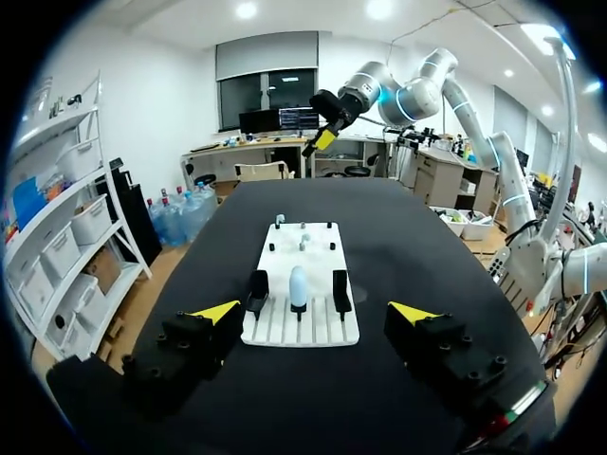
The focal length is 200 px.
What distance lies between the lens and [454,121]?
7.330 ft

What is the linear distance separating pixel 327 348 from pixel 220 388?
14.8 cm

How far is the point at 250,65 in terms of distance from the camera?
7.035 feet

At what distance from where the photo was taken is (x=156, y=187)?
1.72 m

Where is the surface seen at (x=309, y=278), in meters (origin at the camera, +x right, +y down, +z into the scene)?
(-0.006, 0.078, 0.326)

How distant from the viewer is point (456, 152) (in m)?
1.93

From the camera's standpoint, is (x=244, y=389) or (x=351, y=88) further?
(x=351, y=88)

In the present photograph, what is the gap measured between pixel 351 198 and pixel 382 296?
15.17 inches

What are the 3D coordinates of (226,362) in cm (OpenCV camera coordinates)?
(-11.1, 16.8, 19.8)

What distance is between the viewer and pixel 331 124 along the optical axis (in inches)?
14.35

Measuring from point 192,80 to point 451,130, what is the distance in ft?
13.39

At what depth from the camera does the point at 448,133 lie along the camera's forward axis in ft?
7.69

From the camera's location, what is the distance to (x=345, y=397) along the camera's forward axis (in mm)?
164

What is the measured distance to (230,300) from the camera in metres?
0.29

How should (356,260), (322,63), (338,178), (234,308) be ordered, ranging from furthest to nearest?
(322,63), (338,178), (356,260), (234,308)

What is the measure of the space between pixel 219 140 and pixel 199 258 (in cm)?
304.1

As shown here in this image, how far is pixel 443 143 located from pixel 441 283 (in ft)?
8.48

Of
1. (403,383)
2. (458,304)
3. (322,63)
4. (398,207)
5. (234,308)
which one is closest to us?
(234,308)

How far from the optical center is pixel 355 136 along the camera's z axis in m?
2.43

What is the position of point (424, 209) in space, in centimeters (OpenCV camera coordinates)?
(35.1, -7.1, 55.9)

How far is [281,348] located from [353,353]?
0.09 m

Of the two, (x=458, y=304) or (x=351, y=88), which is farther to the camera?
(x=351, y=88)

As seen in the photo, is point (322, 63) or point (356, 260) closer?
point (356, 260)
